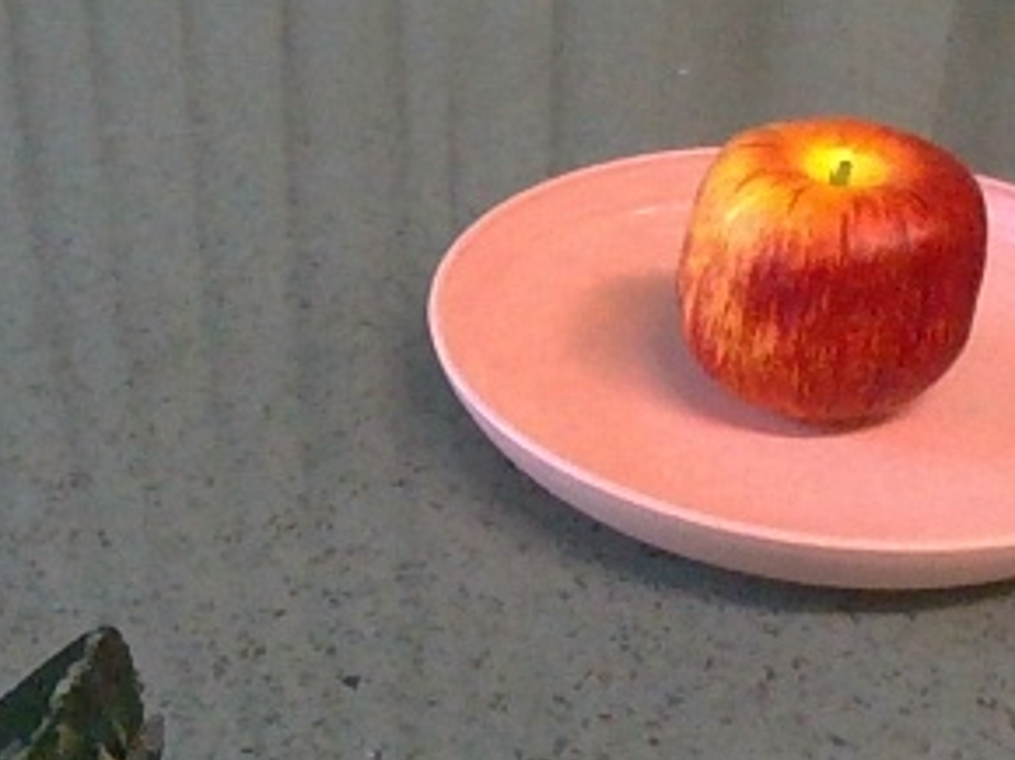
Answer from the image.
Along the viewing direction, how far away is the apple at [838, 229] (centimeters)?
Approximately 29.9 centimeters.
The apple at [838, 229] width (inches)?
Somewhere near 2.7 inches.
